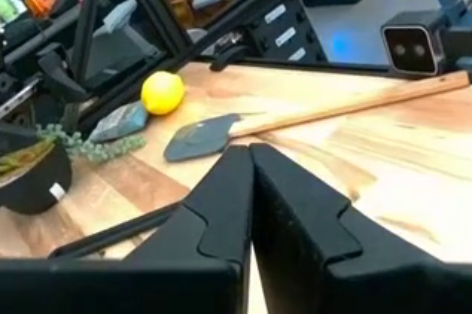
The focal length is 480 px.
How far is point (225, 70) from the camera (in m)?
0.652
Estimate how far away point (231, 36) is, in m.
0.796
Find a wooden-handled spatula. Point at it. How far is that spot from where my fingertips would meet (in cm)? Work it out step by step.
Where the fingertips would meet: at (239, 174), depth: about 11.0 cm
Wooden-handled spatula: at (201, 139), depth: about 49.9 cm
Forward = object depth - fingertip depth = 49.9 - 11.0 = 38.9 cm
Right of the fingertips: about -0.3 cm
Down from the fingertips: about 3.2 cm
Straight-line distance = sqrt(forward^2 + right^2 + down^2) = sqrt(38.9^2 + (-0.3)^2 + 3.2^2) = 39.0 cm
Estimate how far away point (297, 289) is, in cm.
6.9
